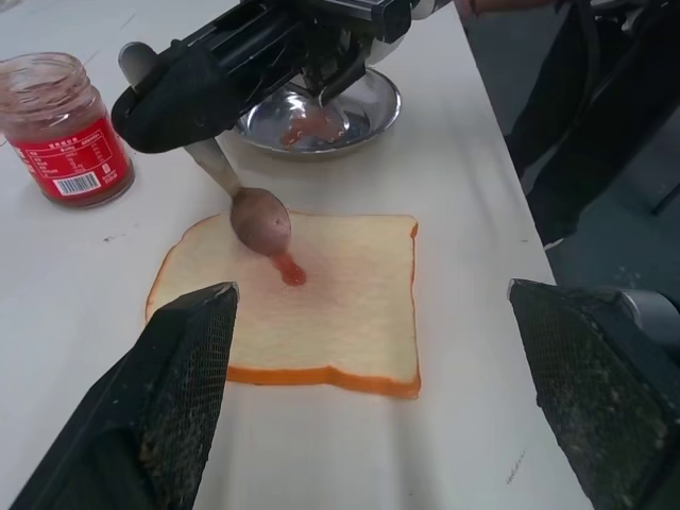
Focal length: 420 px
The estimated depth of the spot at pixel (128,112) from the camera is 16 cm.
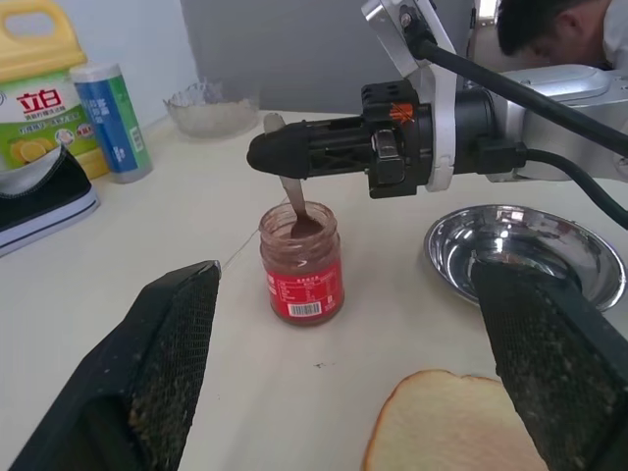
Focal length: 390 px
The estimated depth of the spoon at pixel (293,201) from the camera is 26 cm.
